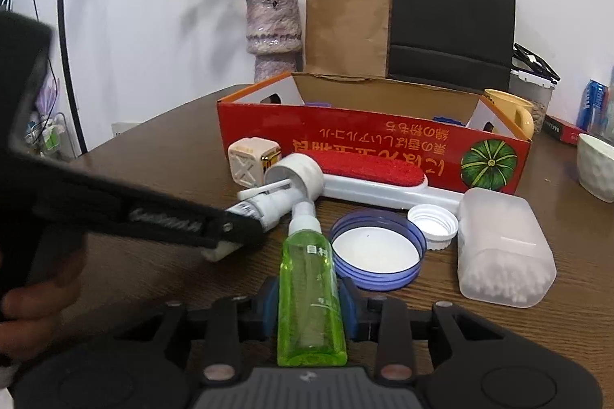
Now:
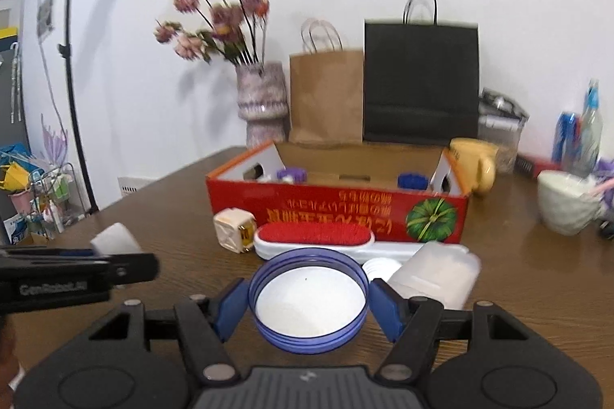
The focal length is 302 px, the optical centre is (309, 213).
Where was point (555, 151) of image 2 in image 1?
[579, 119]
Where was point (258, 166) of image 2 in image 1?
[275, 96]
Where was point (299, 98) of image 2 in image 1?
[316, 33]
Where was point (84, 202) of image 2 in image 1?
[76, 151]
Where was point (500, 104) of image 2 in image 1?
[532, 61]
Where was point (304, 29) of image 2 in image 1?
out of view
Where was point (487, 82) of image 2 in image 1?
[518, 37]
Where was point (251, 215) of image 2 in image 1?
[275, 144]
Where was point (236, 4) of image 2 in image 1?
out of view
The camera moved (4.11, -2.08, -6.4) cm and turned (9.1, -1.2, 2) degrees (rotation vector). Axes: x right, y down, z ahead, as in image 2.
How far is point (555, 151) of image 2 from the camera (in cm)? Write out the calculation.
Match in image 1: (579, 119)
Lens distortion: too large to triangulate
Depth by eye ≈ 55.7 cm
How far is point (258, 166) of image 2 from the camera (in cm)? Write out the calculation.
Match in image 1: (275, 96)
Lens distortion: too large to triangulate
Depth by eye ≈ 50.4 cm
